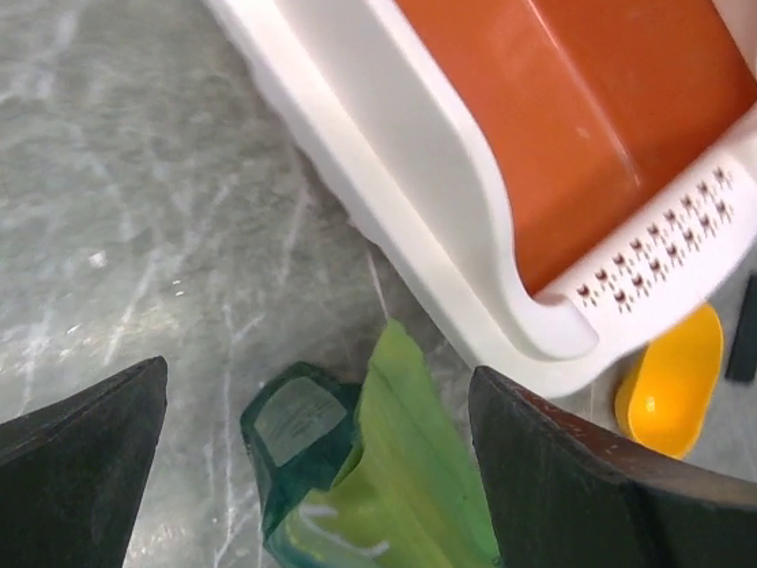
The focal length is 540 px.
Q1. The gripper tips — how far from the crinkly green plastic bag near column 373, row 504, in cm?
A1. ~5.5 centimetres.

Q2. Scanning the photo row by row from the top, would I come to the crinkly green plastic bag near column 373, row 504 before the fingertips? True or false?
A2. False.

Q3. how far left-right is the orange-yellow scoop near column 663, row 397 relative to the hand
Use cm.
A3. Right by 26.1 centimetres.

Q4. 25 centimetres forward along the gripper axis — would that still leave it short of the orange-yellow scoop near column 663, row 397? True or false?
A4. False.

